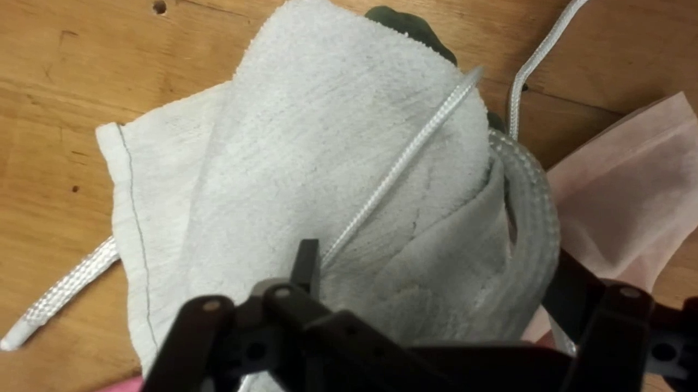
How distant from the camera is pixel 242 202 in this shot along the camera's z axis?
0.184 metres

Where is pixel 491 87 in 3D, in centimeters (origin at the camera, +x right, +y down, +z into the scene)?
(8.4, -6.7, 24.0)

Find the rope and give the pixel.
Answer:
(402, 160)

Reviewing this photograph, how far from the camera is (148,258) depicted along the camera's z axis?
24.9cm

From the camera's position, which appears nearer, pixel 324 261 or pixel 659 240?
pixel 324 261

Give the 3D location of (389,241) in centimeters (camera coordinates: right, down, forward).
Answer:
(1.6, 1.8, 16.8)

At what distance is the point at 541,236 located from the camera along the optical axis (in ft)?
0.447

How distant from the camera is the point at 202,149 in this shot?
10.00 inches

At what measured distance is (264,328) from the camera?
110mm

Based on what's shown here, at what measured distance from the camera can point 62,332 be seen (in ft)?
0.892

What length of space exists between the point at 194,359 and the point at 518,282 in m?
0.098

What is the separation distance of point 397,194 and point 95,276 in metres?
0.219

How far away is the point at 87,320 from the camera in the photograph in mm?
270

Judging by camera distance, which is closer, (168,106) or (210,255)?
(210,255)

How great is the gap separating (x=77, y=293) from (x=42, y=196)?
0.233 ft

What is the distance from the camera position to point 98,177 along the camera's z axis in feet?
0.881

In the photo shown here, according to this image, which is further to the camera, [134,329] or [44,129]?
[44,129]

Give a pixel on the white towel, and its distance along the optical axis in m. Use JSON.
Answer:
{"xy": [316, 141], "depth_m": 0.175}

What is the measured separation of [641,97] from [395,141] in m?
0.165
